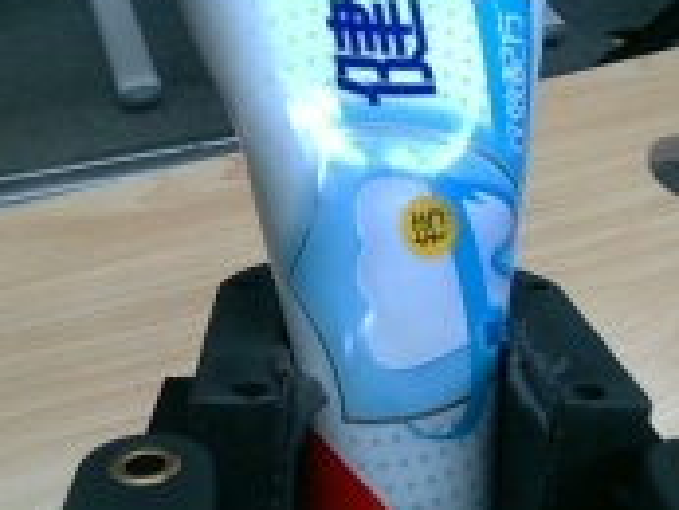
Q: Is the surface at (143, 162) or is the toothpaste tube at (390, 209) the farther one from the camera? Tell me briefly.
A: The surface at (143, 162), it's more distant.
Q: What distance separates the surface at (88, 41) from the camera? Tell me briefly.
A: About 146.1 cm.
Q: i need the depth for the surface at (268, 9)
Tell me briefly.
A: Roughly 8.6 cm from the viewpoint.
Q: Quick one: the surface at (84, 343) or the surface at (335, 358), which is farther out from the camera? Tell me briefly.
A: The surface at (84, 343).
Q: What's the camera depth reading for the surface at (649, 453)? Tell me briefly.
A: That's 7.5 cm.
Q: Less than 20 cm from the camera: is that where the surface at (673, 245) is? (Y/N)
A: N
